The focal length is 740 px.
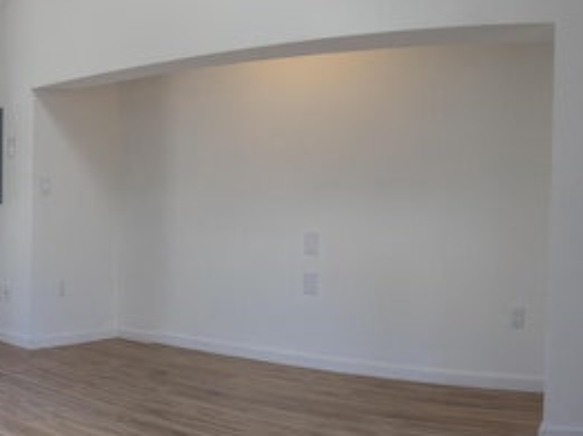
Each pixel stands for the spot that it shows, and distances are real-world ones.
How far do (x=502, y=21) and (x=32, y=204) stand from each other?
3365 millimetres

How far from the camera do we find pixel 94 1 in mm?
4757

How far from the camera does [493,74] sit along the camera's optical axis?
4403 millimetres

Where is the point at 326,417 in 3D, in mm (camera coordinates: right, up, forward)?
(165, -983, 3714)

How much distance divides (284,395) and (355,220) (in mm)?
1233

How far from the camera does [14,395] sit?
3.88 meters

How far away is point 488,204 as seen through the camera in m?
4.43

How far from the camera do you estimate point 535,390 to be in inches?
171

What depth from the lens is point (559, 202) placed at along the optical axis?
3.35 m

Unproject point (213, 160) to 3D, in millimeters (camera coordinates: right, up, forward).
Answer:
(-567, 416, 5341)

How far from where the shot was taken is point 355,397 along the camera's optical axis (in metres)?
4.13

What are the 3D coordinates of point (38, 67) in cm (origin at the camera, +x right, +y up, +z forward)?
(-179, 107, 511)

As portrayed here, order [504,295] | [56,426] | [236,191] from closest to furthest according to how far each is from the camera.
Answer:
[56,426] < [504,295] < [236,191]

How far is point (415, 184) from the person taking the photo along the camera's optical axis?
459 centimetres

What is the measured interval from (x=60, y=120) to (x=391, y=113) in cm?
239

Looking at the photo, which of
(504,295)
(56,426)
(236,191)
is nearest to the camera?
(56,426)

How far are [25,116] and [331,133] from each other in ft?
7.26

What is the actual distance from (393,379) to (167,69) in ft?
7.59

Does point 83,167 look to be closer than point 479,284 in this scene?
No

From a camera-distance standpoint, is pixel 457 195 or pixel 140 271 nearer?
pixel 457 195

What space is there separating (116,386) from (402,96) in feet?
7.93

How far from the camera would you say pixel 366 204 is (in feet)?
15.5
